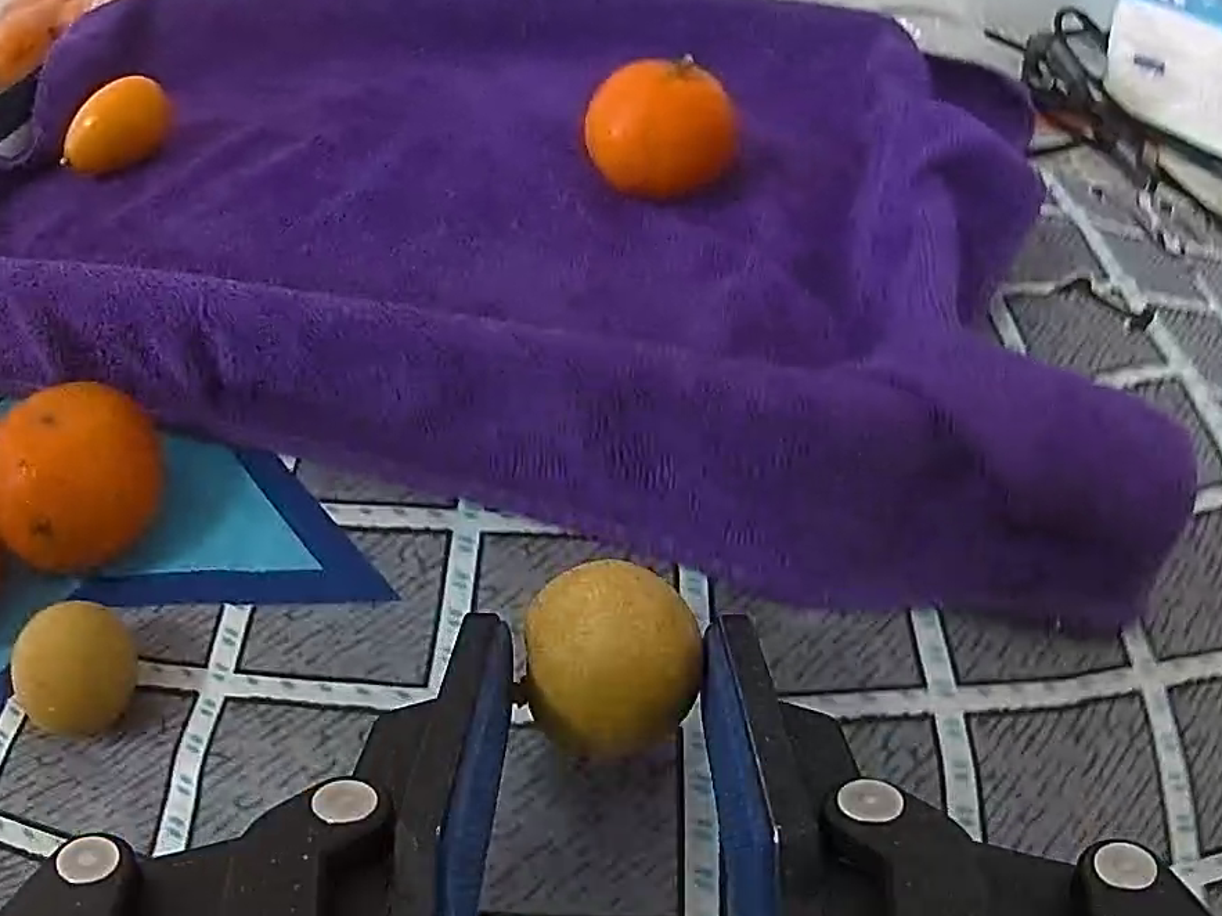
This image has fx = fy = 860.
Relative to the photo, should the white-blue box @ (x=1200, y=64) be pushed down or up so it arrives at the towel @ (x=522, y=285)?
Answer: down
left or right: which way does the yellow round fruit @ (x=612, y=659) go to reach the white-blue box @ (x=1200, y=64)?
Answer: right
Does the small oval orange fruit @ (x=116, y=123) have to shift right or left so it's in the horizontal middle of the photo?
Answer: right
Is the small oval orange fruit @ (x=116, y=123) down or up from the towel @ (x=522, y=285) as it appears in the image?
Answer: up
